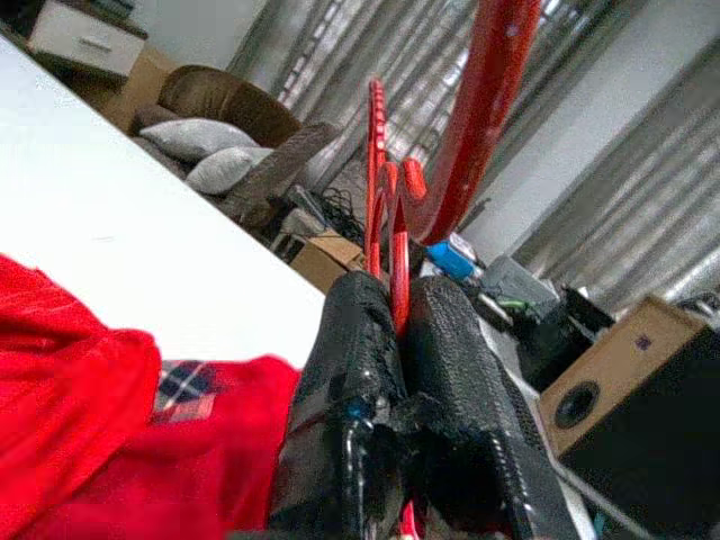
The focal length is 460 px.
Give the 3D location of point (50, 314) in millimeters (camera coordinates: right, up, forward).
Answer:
(-161, -28, 238)

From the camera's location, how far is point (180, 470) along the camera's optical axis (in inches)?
8.24

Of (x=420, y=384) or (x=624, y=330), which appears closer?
(x=420, y=384)

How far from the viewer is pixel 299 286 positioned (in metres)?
0.743

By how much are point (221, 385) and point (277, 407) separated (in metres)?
0.045

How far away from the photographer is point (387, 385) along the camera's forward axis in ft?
0.204

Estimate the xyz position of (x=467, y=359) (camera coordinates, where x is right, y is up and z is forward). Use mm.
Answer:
(16, -14, 67)

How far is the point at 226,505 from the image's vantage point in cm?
20.8

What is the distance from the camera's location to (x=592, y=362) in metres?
0.930

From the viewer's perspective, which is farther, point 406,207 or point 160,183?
point 160,183

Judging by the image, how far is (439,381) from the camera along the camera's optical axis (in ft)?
0.210

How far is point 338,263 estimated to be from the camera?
149.0 cm

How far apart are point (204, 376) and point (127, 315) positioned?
0.626ft

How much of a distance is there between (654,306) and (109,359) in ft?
3.135

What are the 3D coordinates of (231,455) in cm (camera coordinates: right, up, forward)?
(-6.3, -9.7, 22.7)

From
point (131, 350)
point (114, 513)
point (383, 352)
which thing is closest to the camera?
point (383, 352)

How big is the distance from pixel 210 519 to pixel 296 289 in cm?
52.8

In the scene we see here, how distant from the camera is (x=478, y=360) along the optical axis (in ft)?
0.221

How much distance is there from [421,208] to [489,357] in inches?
1.01

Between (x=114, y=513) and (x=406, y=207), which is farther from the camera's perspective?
(x=114, y=513)

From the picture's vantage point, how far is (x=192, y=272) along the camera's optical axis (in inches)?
22.30

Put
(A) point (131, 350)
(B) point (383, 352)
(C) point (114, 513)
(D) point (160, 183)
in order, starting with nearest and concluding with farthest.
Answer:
(B) point (383, 352)
(C) point (114, 513)
(A) point (131, 350)
(D) point (160, 183)

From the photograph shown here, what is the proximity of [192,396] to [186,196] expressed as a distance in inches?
21.29
